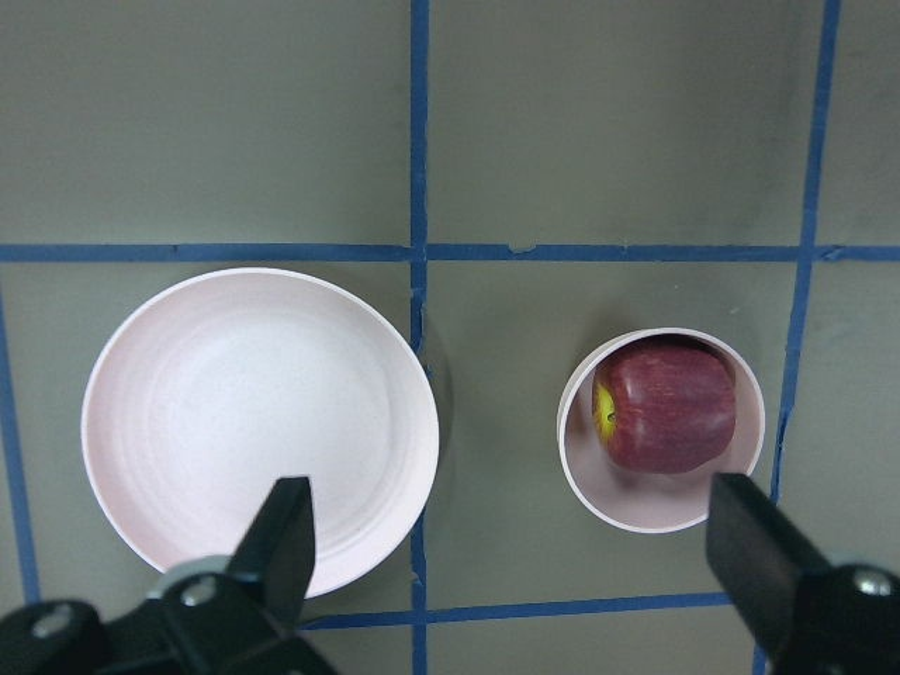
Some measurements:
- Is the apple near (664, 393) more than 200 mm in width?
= No.
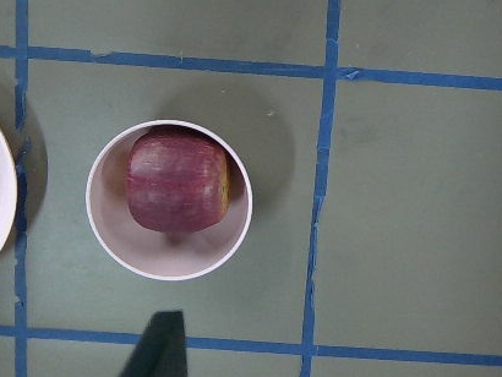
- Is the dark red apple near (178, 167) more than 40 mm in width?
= Yes.
